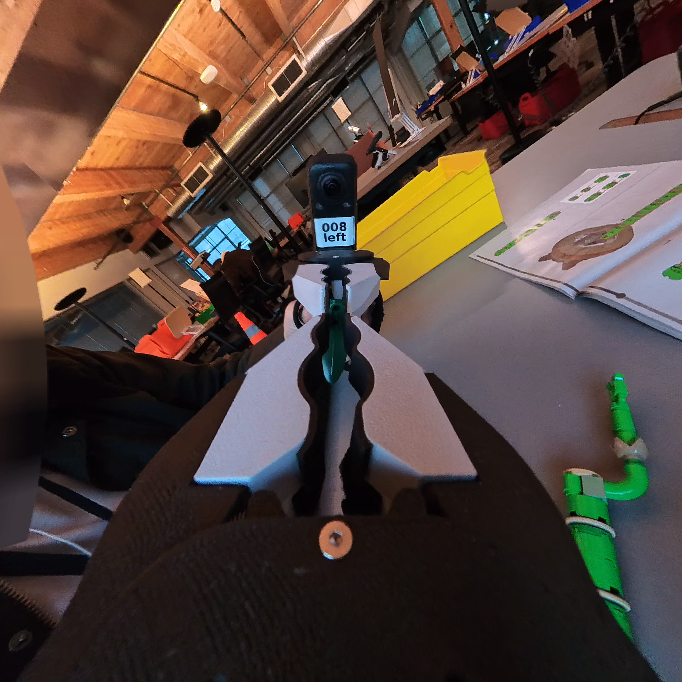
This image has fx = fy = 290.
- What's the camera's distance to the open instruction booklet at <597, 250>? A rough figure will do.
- about 26 centimetres
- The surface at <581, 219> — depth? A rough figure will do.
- about 31 centimetres
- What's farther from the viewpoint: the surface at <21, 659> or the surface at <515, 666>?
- the surface at <21, 659>
